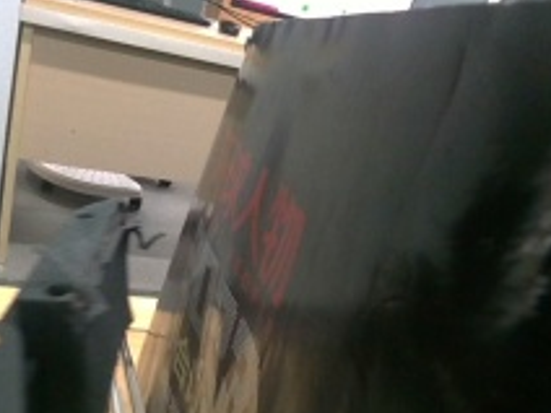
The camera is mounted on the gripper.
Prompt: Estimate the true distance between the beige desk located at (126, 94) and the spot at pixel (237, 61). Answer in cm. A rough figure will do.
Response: 30 cm

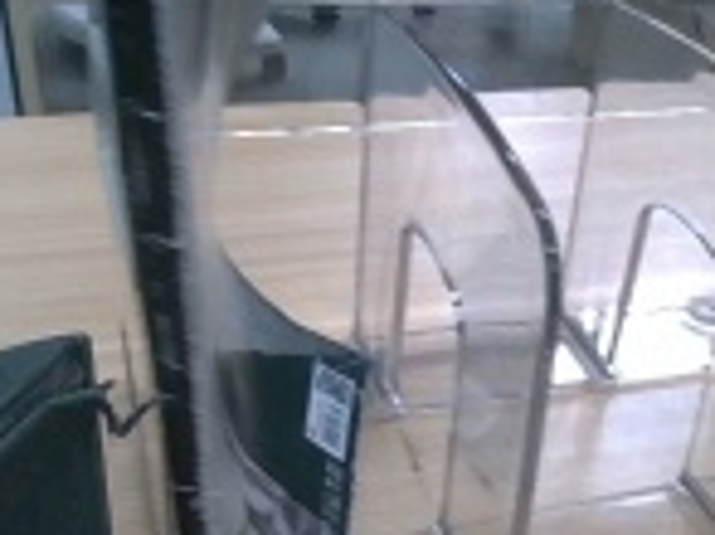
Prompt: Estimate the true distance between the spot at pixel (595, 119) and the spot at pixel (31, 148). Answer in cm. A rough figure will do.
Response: 28 cm

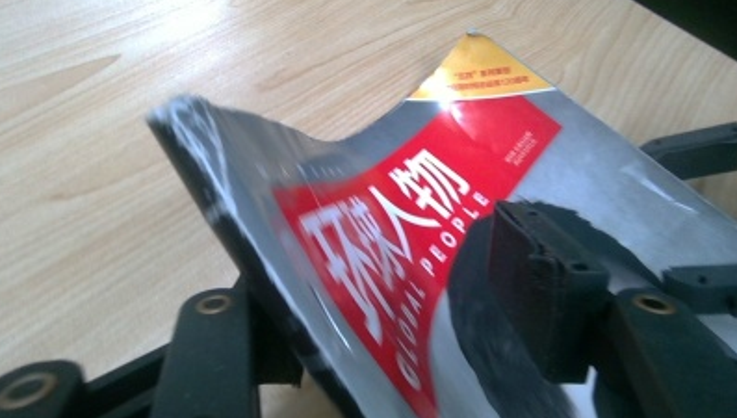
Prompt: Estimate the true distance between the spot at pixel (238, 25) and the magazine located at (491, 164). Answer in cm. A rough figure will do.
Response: 14 cm

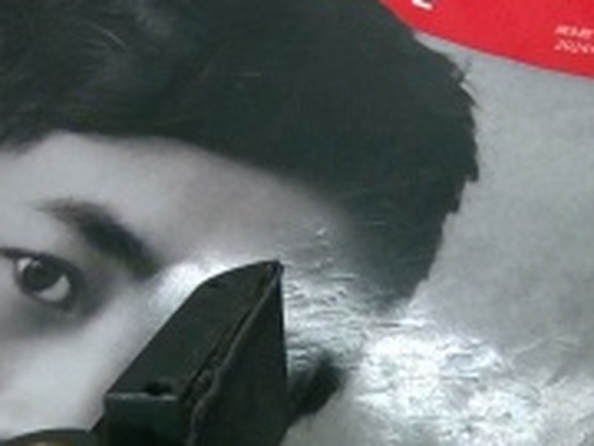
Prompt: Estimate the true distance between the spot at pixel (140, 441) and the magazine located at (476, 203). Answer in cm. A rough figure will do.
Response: 6 cm

